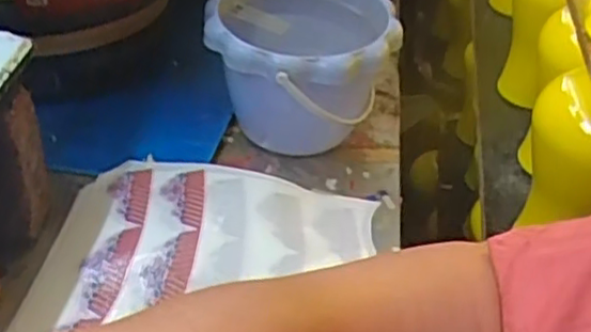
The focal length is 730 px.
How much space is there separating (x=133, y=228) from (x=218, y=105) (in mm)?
147

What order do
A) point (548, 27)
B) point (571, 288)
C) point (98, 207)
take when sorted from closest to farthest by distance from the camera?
point (571, 288), point (98, 207), point (548, 27)

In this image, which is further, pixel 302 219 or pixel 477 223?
pixel 477 223

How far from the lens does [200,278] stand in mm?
520

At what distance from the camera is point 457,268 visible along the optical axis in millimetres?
317

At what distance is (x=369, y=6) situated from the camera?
0.64m

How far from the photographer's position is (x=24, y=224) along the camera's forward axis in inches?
20.22

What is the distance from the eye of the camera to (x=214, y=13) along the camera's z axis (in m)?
0.57

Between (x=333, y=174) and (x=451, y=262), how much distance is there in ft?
1.00

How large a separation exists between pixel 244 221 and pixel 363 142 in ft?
0.56

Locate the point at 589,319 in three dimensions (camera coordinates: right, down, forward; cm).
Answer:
(11.0, 5.8, 27.3)

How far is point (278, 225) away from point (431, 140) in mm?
756

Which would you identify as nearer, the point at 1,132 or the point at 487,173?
the point at 1,132

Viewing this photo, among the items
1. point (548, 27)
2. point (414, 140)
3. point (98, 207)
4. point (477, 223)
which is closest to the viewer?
point (98, 207)

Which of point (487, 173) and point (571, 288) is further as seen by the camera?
point (487, 173)

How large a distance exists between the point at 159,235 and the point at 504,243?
0.955 feet

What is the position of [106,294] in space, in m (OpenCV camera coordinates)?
(-0.131, 0.089, 0.503)

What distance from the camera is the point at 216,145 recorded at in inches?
24.79

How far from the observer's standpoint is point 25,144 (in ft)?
1.60

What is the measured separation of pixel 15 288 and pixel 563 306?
14.85 inches

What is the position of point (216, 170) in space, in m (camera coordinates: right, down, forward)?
(-0.064, 0.003, 0.591)

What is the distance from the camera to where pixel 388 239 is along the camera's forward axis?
1.899 ft

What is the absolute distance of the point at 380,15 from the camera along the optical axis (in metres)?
0.65
